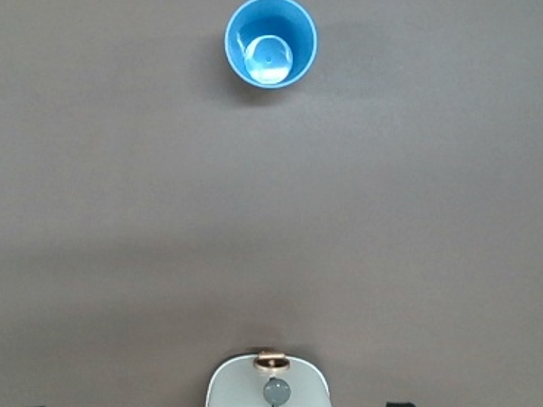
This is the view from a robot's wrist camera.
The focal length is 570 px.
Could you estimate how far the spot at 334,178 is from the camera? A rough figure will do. about 635 millimeters
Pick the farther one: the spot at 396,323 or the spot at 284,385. the spot at 396,323
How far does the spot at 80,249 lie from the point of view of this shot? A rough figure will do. about 640 millimeters
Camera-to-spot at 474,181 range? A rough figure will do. about 637 millimeters
